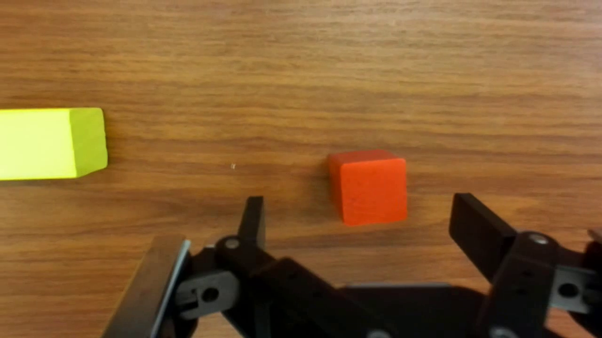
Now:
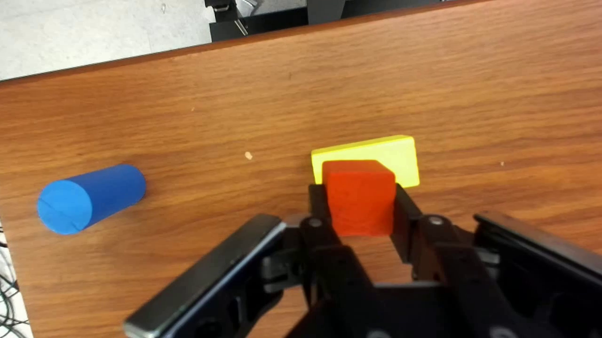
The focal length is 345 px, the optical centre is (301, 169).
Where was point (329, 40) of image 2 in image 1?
out of view
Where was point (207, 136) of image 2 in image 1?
out of view
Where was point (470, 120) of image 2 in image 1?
[196, 104]
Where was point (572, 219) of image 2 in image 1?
[313, 247]
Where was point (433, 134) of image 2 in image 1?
[146, 114]
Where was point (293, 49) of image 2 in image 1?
out of view
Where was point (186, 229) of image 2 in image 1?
out of view
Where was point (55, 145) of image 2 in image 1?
out of view
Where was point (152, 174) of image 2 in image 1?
out of view
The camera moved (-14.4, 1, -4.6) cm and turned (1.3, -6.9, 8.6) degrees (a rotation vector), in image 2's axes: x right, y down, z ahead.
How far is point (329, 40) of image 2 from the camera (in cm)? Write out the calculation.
Same point in image 1: out of view, so can't triangulate
Estimated depth ≈ 21.7 cm
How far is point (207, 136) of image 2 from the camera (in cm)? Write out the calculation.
Same point in image 1: out of view, so can't triangulate
Estimated depth ≈ 22.9 cm
